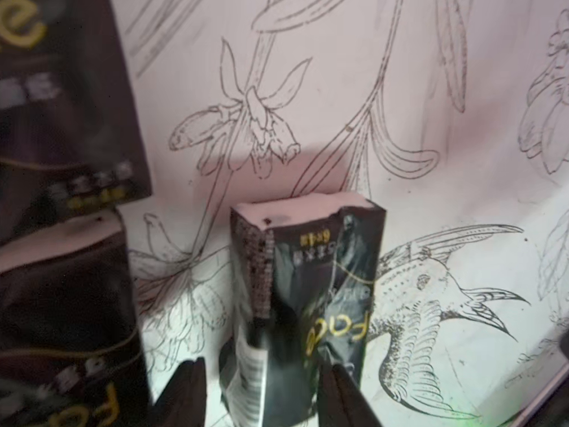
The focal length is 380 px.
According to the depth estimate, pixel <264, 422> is eleven centimetres from the camera.
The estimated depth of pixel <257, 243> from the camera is nine centimetres.
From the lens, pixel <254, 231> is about nine centimetres away.
